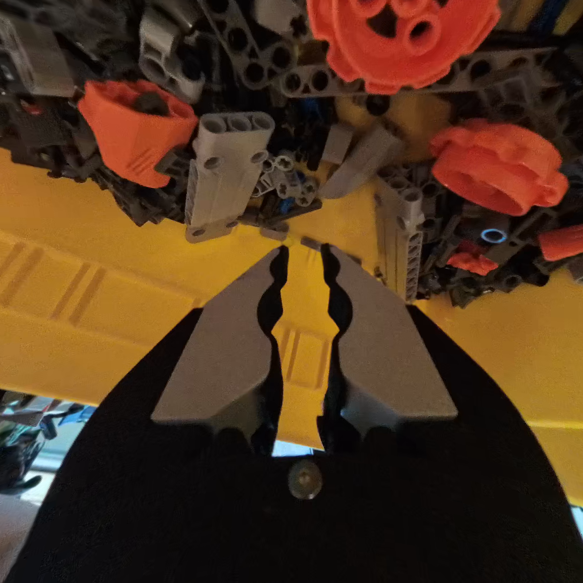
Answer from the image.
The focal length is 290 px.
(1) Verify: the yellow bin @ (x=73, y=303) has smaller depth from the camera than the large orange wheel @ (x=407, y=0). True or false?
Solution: false
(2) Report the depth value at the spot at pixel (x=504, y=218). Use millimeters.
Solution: 93
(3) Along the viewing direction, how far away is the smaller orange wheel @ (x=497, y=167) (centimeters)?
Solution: 7.3
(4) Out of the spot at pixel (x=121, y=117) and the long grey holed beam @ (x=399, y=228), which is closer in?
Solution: spot at pixel (x=121, y=117)
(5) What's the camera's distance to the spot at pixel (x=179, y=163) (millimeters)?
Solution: 98
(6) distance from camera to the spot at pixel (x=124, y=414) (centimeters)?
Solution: 6.9
